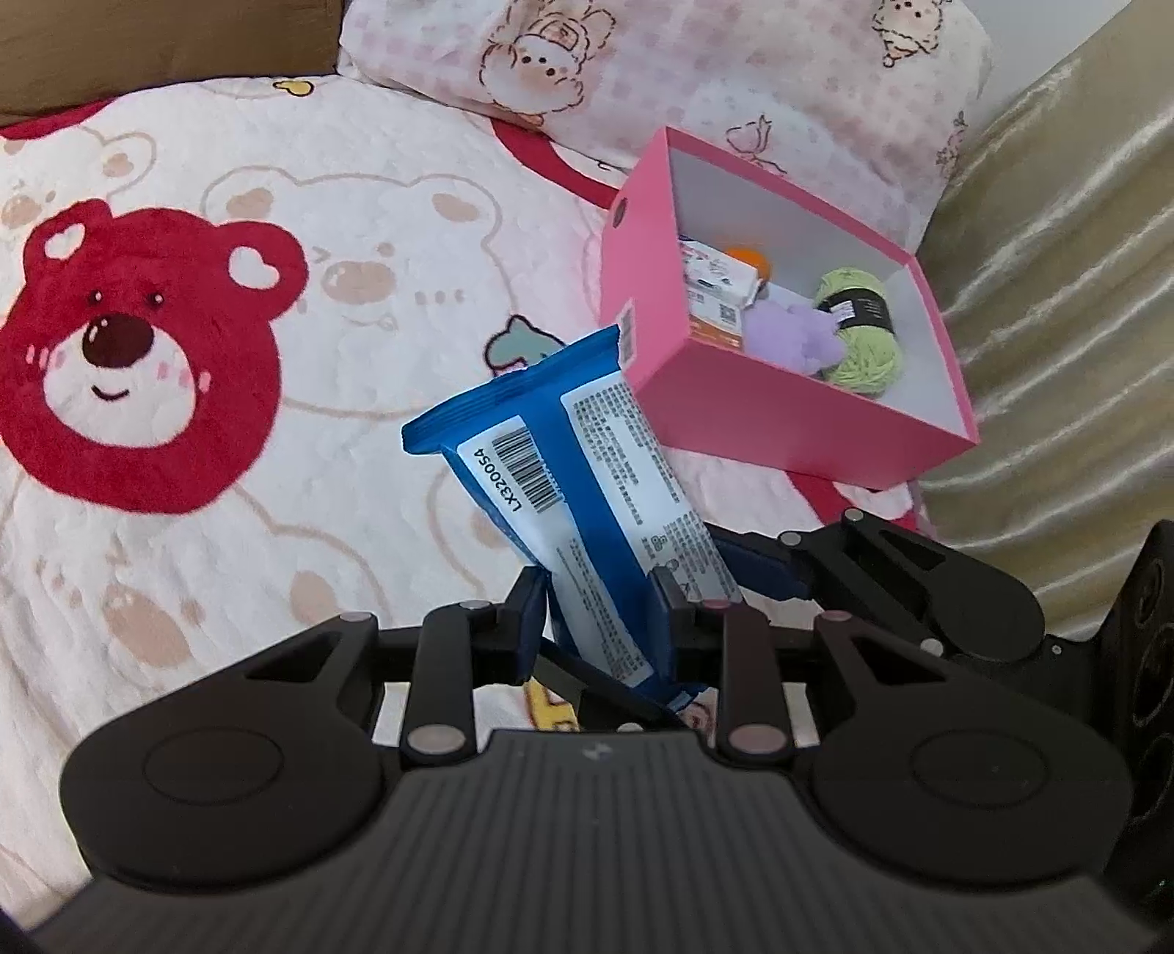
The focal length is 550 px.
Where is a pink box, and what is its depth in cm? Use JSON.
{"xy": [711, 398], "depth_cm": 30.4}
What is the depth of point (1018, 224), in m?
0.58
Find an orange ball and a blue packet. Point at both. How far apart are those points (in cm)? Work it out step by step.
Orange ball: at (752, 256), depth ≈ 43.6 cm
Blue packet: at (556, 448), depth ≈ 16.0 cm
Offset across the image ≈ 22.2 cm
Depth offset = 43.6 - 16.0 = 27.6 cm
Straight-line distance = √(offset across the image² + depth offset²) = √(22.2² + 27.6²) = 35.4 cm
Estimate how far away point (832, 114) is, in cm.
40.8
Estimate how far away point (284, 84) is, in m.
0.33
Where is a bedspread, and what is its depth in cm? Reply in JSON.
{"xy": [246, 276], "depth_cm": 28.1}
